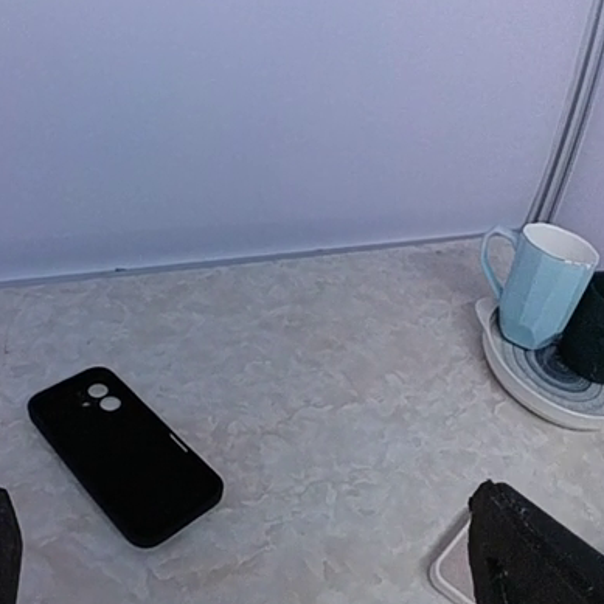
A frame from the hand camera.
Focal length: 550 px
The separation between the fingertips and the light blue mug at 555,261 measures 446 mm.
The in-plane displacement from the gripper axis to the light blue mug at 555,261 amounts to 287 mm to the right and 108 mm down.
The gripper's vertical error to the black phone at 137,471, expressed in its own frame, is 195 mm down.
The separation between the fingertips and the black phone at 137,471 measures 277 mm.
